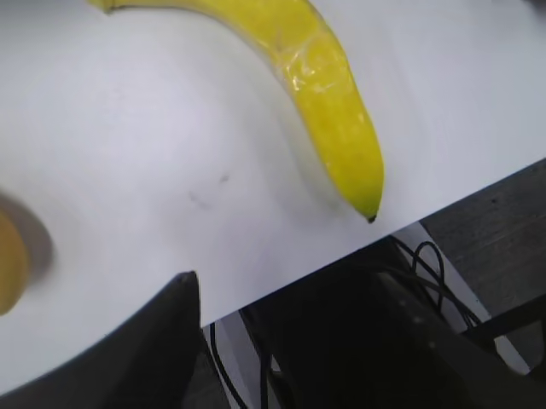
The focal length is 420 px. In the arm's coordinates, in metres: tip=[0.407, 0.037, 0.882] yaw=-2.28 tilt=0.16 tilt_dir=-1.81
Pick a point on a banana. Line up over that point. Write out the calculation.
Banana: at (316, 95)
Spot straight below the gripper: (251, 190)
Gap right in the picture ~ 0.030 m
Gap up in the picture ~ 0.052 m
Picture right, in the arm's axes = (cos(yaw), sin(yaw)) = (cos(-2.28), sin(-2.28)) = (-0.651, -0.759)
Picture up, in the arm's axes = (-sin(yaw), cos(yaw)) = (0.759, -0.651)
Move = gap right * picture right + gap up * picture up = 0.030 * (-0.651, -0.759) + 0.052 * (0.759, -0.651) = (0.020, -0.057) m
Target = tip + move = (0.407, 0.037) + (0.020, -0.057) = (0.427, -0.020) m
Distance to move = sqrt(0.020**2 + (-0.057)**2) = 0.060 m
Lined up to begin with (within 0.02 m)? 0.060 >= 0.02, so no
